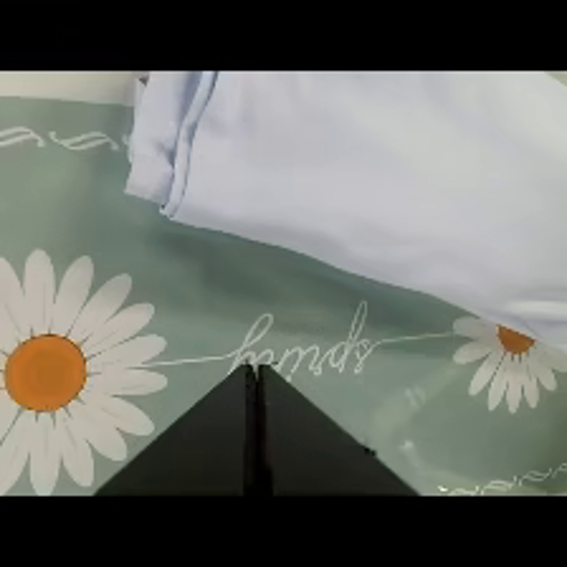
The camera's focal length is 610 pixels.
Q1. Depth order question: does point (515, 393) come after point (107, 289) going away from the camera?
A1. Yes.

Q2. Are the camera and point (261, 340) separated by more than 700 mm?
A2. No.

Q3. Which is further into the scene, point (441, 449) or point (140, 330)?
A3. point (441, 449)

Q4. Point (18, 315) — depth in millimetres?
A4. 289

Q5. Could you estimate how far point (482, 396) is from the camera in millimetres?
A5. 420

